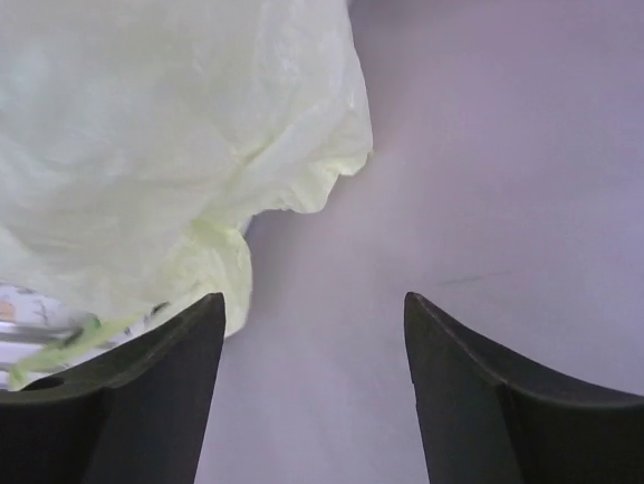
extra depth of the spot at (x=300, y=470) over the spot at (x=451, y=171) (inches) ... 2.4
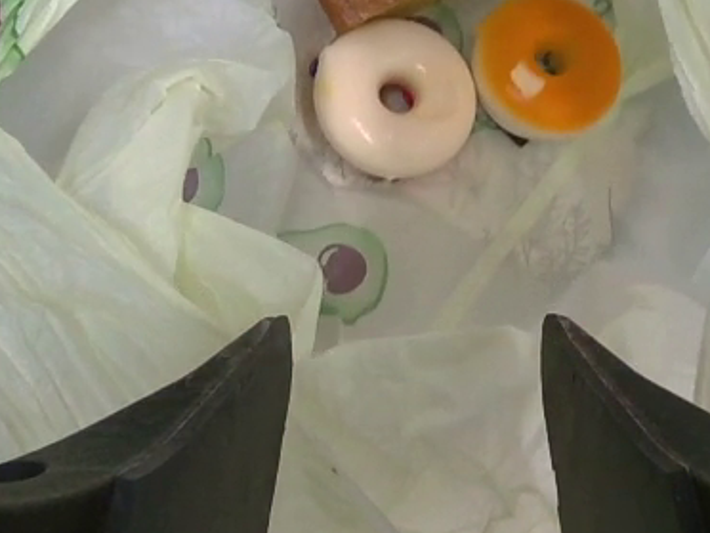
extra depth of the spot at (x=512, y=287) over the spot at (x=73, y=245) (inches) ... 6.7
